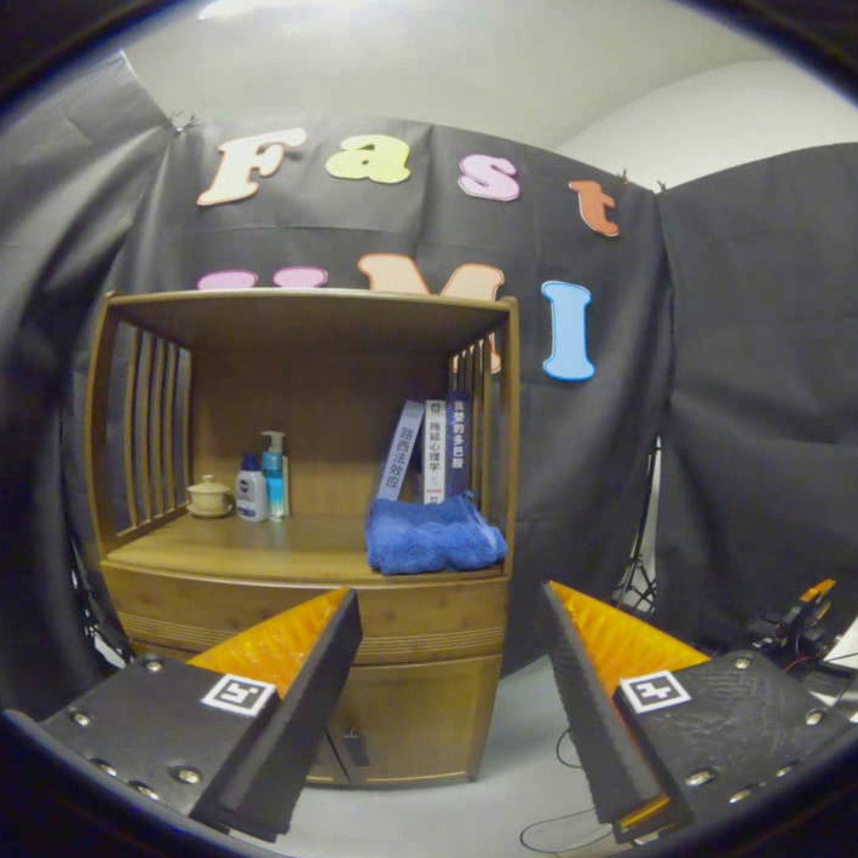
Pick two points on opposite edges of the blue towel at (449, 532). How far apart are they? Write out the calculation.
Physical span ≈ 16.4 cm
Edges: (365, 538), (497, 529)
Span in pixels = sqrt((497 - 365)^2 + (538 - 529)^2) = 132 px
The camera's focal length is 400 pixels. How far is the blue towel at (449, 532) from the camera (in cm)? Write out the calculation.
Distance = focal length * physical span / span in pixels = 400 * 16.4 / 132 = 49.7 cm
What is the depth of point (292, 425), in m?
0.751
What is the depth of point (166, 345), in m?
0.538
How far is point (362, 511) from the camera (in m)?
0.788
